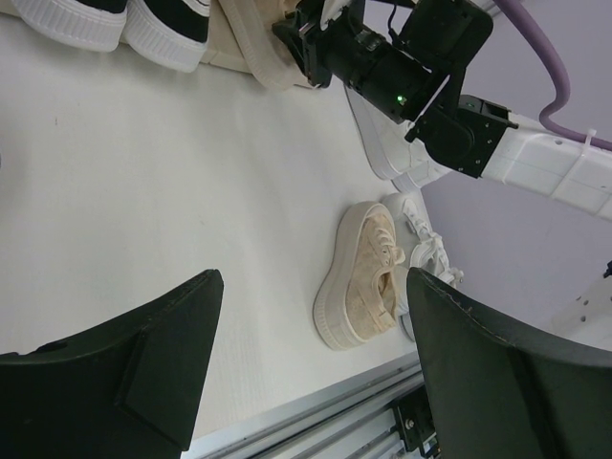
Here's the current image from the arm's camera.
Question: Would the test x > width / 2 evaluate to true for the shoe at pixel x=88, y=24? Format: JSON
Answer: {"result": "no"}

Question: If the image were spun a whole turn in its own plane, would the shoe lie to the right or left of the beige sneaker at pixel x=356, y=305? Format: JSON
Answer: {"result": "left"}

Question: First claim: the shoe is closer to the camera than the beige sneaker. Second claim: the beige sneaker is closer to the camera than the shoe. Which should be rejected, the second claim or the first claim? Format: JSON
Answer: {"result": "the second claim"}

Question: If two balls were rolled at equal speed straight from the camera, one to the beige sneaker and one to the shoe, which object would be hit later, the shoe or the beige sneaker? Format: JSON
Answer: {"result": "the beige sneaker"}

